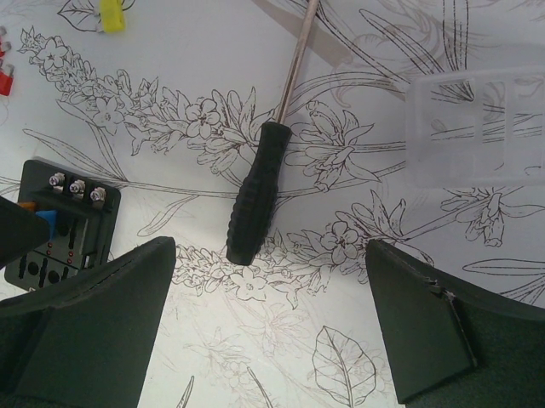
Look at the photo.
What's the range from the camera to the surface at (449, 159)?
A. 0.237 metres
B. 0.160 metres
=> B
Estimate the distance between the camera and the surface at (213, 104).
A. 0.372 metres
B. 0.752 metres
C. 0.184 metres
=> C
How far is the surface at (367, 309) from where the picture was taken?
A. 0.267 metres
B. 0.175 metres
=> B
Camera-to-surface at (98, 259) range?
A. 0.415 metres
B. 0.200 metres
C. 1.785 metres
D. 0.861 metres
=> B
